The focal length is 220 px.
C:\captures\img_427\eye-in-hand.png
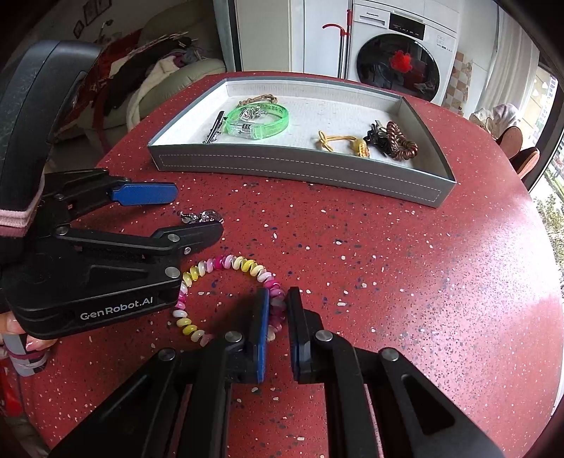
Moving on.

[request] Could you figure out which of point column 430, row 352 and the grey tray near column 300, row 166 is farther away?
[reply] The grey tray near column 300, row 166.
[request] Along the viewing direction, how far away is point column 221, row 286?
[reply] Approx. 13.4 cm.
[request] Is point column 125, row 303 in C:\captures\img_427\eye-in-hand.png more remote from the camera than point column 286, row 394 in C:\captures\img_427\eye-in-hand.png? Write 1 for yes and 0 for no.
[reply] 0
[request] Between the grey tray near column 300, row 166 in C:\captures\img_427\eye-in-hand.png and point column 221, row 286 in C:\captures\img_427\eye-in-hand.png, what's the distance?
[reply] Approx. 10.8 cm.
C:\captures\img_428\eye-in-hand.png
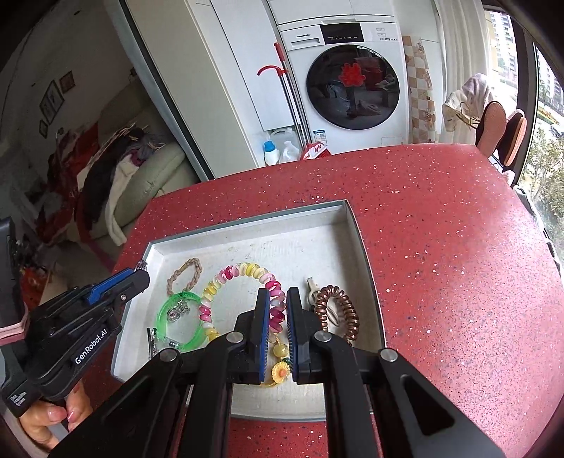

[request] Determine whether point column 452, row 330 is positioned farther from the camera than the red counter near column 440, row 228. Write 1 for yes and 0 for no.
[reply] 0
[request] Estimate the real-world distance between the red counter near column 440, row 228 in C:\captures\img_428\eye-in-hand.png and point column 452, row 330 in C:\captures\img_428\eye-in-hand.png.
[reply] Approx. 12.4 cm.
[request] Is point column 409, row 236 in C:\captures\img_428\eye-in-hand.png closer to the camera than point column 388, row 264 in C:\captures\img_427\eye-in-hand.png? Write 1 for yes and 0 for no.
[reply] 0
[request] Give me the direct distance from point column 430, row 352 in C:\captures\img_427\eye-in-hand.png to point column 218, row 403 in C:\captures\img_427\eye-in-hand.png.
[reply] Approx. 13.4 cm.
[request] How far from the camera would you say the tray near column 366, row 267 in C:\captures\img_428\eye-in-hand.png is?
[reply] Approx. 17.9 cm.
